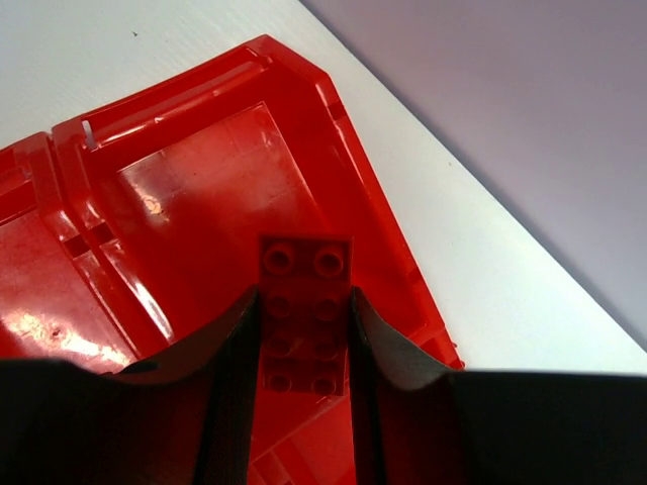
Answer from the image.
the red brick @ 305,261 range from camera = 12.7 cm
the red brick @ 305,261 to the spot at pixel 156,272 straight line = 13.8 cm
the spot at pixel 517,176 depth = 27.1 cm
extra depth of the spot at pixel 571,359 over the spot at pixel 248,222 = 11.1 cm
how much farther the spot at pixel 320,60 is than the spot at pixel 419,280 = 5.4 cm
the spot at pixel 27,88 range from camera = 20.3 cm
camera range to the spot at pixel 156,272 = 23.0 cm
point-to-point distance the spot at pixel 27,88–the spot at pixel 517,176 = 29.7 cm
